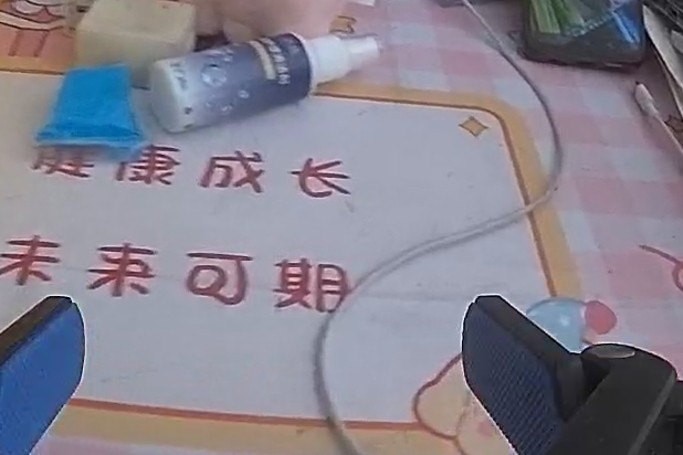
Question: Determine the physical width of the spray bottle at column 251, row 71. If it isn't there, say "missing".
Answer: 0.033 meters

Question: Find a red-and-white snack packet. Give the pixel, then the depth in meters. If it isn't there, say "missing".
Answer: missing

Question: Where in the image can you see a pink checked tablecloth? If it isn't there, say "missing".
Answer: column 606, row 176

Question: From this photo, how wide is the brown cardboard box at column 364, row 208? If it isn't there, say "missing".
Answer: missing

